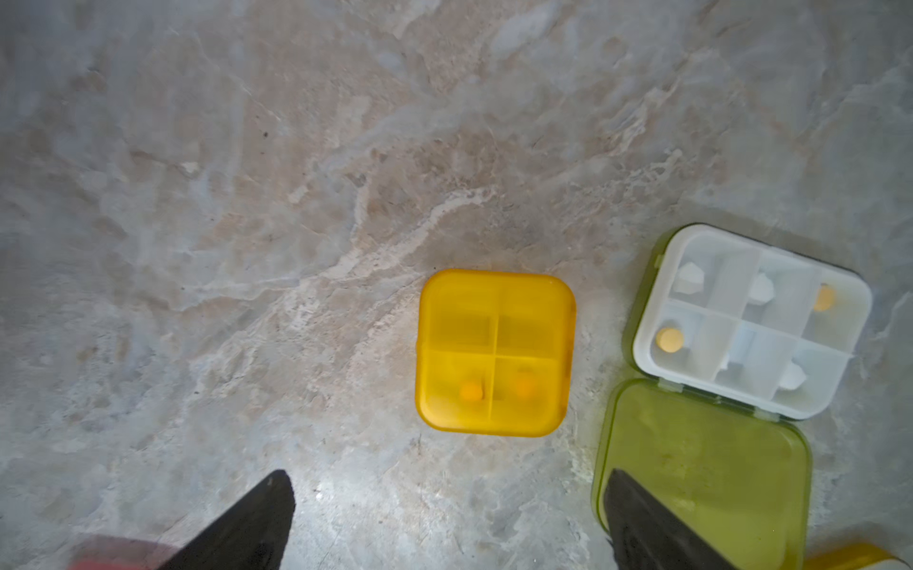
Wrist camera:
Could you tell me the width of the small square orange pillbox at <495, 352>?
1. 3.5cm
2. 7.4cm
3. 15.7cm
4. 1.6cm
2
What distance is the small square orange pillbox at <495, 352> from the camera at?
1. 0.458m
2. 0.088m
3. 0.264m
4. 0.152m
4
